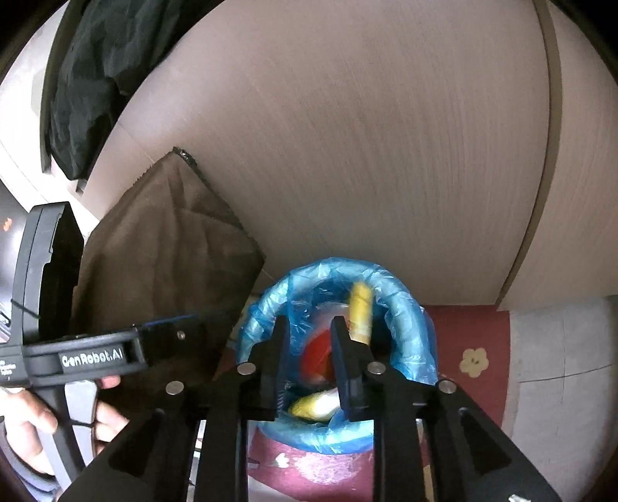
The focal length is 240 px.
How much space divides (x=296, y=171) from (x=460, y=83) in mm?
176

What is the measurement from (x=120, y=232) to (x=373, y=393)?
0.817ft

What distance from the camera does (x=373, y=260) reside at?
1.068 feet

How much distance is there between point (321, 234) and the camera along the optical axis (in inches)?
12.20

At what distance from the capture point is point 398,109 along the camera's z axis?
0.15 meters

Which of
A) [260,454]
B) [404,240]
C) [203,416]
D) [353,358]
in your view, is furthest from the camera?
[260,454]

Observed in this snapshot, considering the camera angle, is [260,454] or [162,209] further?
[260,454]

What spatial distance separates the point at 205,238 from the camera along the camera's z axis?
0.27 meters

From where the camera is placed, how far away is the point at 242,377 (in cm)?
7.3

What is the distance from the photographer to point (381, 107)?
153 mm

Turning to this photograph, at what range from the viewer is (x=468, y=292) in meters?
0.33

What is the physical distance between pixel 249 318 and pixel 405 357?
212 millimetres

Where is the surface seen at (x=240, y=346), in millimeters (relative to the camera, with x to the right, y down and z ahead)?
(-94, 129, 295)

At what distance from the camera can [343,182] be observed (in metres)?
0.23

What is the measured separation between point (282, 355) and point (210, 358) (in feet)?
0.69

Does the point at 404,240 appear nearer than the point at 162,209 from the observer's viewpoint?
No

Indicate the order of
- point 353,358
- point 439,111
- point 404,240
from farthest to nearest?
point 404,240 > point 439,111 > point 353,358

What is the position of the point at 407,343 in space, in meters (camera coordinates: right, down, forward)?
(0.100, 0.093, 0.212)

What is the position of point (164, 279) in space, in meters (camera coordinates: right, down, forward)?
(-0.154, 0.029, 0.219)

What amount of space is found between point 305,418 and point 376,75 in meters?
0.34

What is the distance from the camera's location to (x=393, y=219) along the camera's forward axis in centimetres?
25.2

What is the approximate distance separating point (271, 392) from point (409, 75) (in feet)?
0.65

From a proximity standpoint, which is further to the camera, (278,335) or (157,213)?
(157,213)
